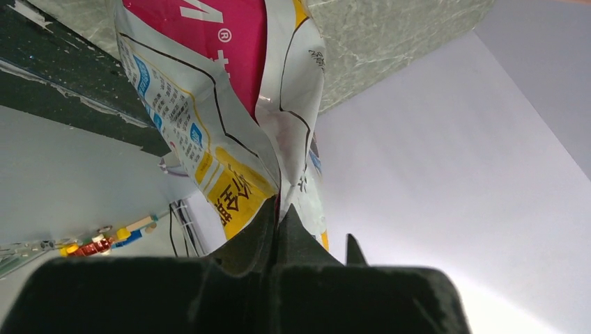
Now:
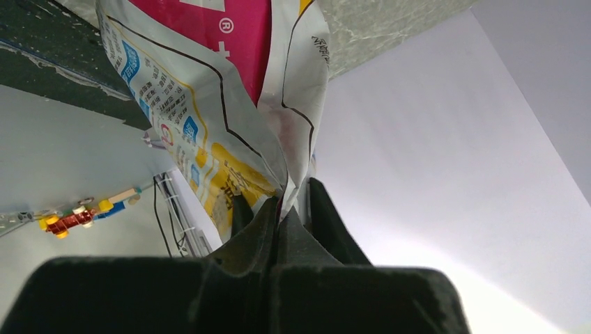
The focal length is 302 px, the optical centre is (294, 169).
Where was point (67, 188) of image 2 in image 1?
[87, 216]
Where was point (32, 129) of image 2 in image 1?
[57, 156]
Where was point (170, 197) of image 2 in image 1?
[185, 224]
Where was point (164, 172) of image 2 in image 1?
[180, 200]
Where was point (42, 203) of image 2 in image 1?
[63, 231]
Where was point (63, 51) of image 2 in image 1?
[87, 82]
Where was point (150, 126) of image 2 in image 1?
[165, 151]
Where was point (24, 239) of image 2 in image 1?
hidden
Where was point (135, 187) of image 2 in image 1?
[152, 215]
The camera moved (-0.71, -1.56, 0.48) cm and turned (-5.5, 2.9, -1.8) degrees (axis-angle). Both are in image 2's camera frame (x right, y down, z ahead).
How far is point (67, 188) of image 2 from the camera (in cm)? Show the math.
Match in image 1: (87, 216)
Lens distortion: small
Corrected for the turn = (87, 216) rotated by (5.5, -2.9, 1.8) degrees = (65, 181)
Parallax in y = 181 - 188 = -7 px, too small to triangulate
Estimated depth ≈ 66.7 cm
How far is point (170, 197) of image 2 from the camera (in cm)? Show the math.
Match in image 1: (185, 224)
Lens distortion: small
Corrected for the turn = (185, 224) rotated by (5.5, -2.9, 1.8) degrees = (168, 192)
Parallax in y = 192 - 197 = -5 px, too small to triangulate
Estimated depth ≈ 88.7 cm
